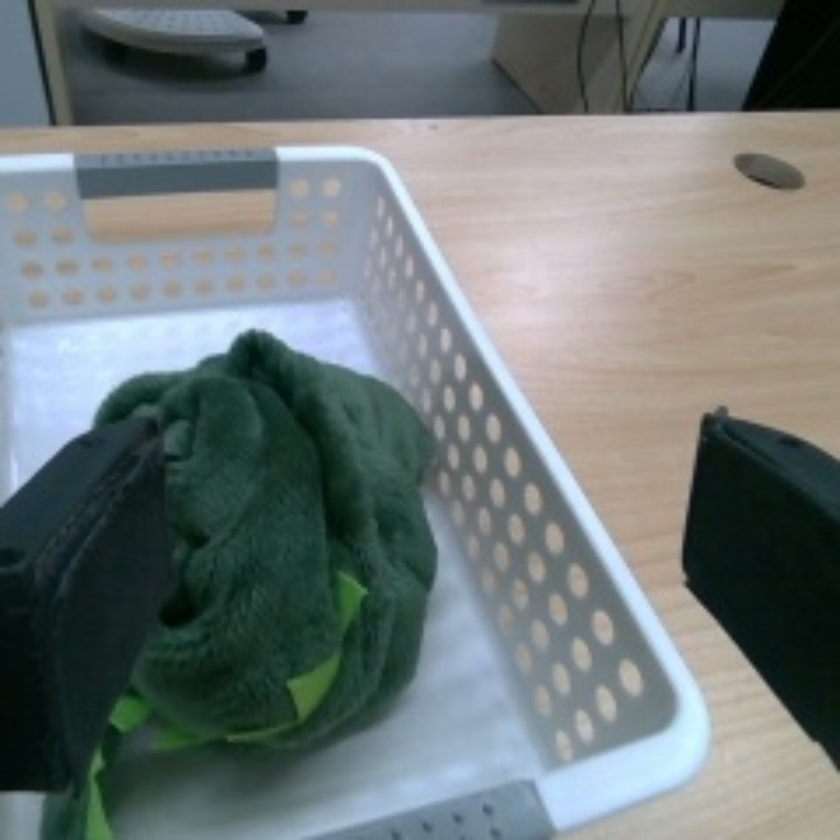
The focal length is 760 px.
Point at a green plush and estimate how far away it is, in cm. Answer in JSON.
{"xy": [285, 642], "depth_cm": 16.7}
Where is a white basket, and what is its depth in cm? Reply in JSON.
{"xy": [547, 726], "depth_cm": 22.4}
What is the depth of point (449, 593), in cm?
26.3
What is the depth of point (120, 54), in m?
1.755
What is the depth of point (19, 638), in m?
0.065
